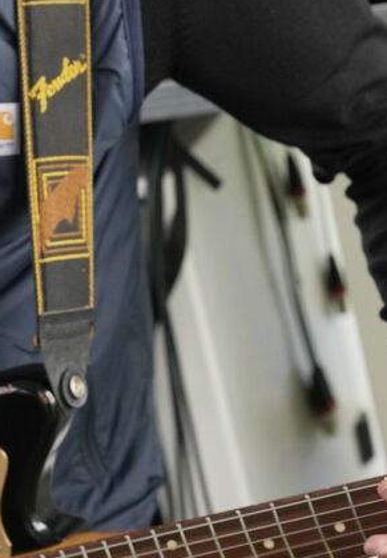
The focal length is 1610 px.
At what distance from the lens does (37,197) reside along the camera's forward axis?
1.28m

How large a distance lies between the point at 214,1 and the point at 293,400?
1.02 metres

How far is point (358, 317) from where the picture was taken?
1.75 metres

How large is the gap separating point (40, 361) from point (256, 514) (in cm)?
23

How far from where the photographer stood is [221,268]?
2100 millimetres

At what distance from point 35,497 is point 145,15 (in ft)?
1.30

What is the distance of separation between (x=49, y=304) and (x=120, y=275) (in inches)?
5.4

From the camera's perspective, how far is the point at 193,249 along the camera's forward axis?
2.04 metres

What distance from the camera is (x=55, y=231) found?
4.24ft

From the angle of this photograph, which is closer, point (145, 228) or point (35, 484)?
point (35, 484)

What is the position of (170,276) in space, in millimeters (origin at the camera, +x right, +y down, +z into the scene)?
(-28, -3, 1970)

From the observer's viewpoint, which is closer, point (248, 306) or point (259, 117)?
point (259, 117)

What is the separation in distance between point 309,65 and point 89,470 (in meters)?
0.39

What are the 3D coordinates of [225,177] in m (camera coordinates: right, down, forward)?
(0.04, -0.14, 2.16)

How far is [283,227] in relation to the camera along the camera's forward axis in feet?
7.45

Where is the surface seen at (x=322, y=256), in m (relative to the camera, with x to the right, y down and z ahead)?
(0.19, -0.03, 2.40)

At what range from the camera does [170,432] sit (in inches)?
81.3

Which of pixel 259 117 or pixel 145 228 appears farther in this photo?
pixel 145 228

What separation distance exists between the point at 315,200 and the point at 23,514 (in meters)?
1.21

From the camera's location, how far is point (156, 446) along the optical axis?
4.85 ft

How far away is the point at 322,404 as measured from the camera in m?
2.25
